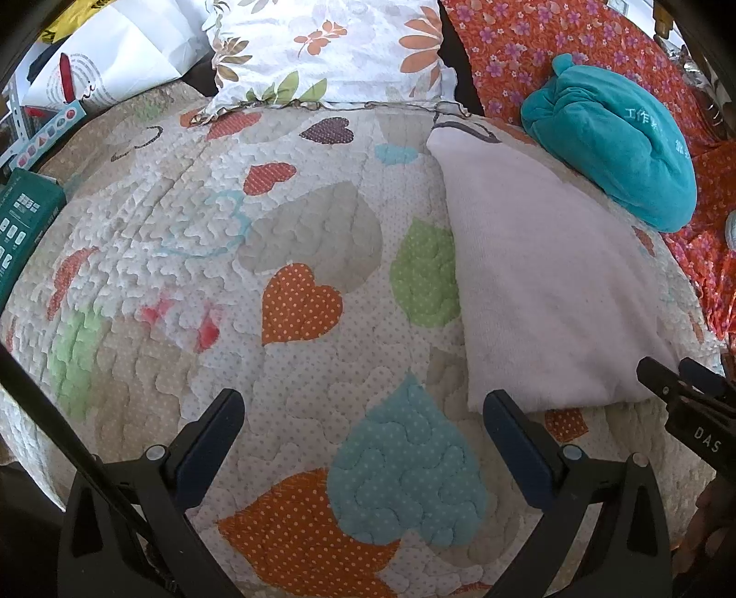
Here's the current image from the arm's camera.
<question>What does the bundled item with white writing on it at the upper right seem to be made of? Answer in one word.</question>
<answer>Fabric</answer>
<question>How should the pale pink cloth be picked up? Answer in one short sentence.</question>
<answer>Pinch it by an edge and lift gently, without catching the cover underneath.</answer>
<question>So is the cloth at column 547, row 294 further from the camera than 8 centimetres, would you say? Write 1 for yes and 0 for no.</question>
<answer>1</answer>
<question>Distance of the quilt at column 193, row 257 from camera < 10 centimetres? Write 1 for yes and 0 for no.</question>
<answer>0</answer>
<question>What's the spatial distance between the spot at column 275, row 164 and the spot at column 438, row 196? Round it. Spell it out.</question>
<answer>Eighteen centimetres</answer>
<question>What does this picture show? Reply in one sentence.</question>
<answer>A gripper's black jaws are held over a bed-like surface with a heart-patterned quilted cover, where a pale pink cloth, a leaf-print pillow and a teal bundle are lying.</answer>
